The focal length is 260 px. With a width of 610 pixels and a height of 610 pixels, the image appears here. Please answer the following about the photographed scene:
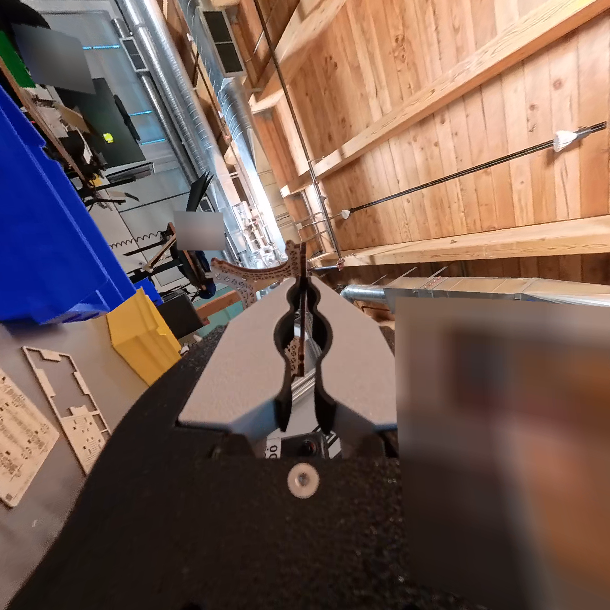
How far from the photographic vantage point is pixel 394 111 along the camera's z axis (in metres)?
2.132

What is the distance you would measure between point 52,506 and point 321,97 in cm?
397.3

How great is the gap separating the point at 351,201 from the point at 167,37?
4.602 m

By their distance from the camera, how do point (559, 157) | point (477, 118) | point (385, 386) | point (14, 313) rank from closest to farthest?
point (385, 386), point (14, 313), point (559, 157), point (477, 118)

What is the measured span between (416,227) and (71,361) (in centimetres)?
314.2

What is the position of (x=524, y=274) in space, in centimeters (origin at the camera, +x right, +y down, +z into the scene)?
(194.7, -27.2, 226.9)

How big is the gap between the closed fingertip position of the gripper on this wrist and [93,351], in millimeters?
483

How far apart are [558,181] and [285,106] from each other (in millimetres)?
3429

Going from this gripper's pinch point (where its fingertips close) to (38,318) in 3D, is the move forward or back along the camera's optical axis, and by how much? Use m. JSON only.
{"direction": "forward", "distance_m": 0.112}

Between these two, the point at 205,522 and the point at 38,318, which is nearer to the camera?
the point at 205,522

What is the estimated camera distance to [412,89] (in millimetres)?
2288

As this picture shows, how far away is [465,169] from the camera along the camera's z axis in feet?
7.380

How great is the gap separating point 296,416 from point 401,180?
11.145 ft

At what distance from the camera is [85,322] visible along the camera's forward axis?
1.574 ft

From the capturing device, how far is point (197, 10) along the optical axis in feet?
9.319

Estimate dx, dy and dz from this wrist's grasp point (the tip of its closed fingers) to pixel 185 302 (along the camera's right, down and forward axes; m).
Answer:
(-0.496, 0.006, 0.911)

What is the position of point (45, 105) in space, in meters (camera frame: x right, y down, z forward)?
(-2.539, -1.958, 2.505)

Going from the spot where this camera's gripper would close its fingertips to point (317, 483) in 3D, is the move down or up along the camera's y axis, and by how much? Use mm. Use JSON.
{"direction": "down", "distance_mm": 50}

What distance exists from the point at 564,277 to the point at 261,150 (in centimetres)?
358.2

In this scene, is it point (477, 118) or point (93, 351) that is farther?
point (477, 118)

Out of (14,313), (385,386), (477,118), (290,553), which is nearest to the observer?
(290,553)

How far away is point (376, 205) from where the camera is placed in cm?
319.7

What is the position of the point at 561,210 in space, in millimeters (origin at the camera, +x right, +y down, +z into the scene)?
(1886, -697, 1881)

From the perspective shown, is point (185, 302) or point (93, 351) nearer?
point (93, 351)

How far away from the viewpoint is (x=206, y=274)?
271.5 cm

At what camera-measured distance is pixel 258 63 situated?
12.049ft

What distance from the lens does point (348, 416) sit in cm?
6.7
